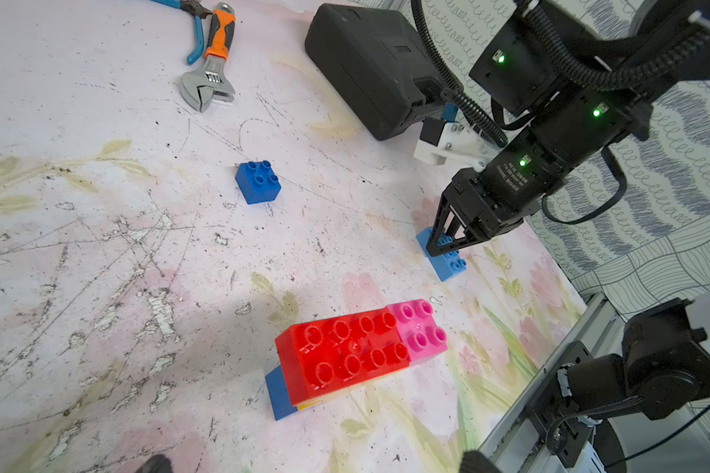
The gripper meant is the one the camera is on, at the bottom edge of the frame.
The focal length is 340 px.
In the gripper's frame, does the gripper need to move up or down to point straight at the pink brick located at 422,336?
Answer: down
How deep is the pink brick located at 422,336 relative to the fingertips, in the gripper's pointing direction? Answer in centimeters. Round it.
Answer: about 9 centimeters
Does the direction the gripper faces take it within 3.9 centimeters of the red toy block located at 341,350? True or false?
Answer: true
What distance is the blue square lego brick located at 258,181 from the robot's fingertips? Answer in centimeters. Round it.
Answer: about 26 centimeters
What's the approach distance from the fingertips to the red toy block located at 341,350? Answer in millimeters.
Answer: about 69 millimeters
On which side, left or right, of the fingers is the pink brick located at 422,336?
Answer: right
